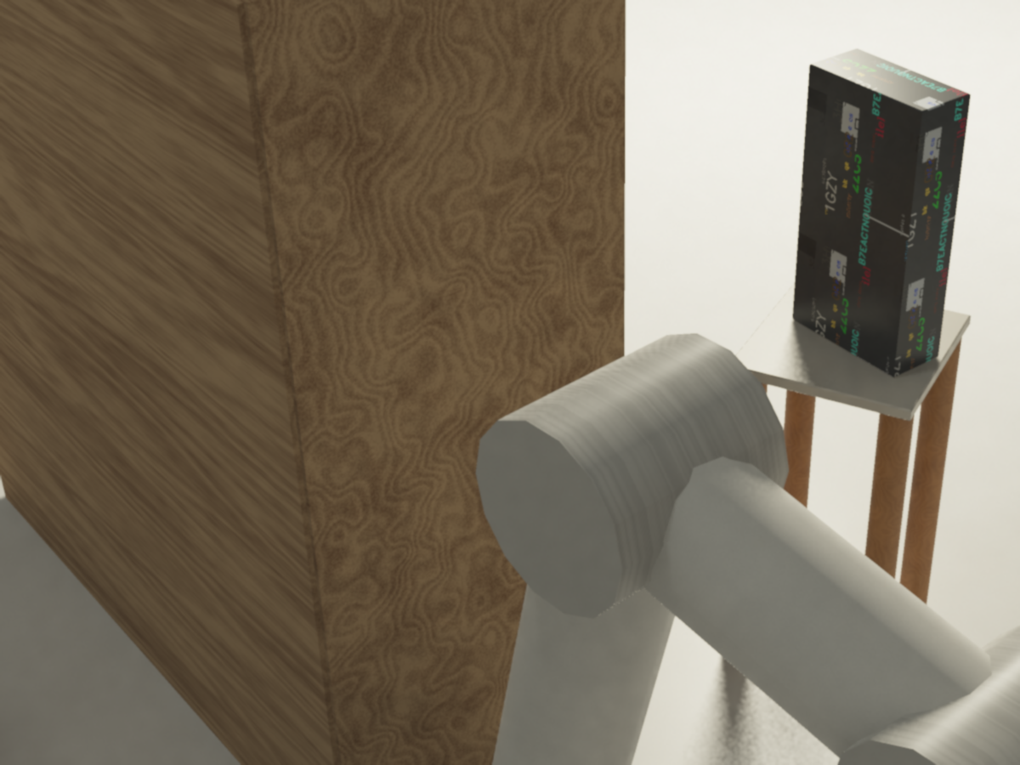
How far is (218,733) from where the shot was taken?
1118mm

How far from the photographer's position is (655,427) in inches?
25.54

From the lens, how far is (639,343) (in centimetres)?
152.6

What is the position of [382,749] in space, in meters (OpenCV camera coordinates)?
(-0.074, 0.213, 0.974)

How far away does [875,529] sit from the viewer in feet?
3.455

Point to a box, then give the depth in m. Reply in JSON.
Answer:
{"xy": [878, 207], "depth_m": 0.982}

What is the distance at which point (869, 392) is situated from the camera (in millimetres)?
1011

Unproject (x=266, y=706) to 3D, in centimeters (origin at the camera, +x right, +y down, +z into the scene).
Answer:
(-14.8, 19.7, 101.7)

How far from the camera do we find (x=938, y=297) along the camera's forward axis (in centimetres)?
101.4

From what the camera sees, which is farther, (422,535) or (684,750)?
(684,750)

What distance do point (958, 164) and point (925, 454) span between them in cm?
23.7

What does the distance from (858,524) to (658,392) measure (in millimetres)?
676

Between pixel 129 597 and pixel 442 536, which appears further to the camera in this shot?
pixel 129 597

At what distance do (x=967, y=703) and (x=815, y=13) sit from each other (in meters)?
1.732

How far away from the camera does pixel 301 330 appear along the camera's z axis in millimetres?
805

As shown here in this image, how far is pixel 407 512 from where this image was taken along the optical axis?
2.964 ft

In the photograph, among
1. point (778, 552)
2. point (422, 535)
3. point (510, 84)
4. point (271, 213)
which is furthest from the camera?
point (422, 535)

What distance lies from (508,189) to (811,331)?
11.90 inches
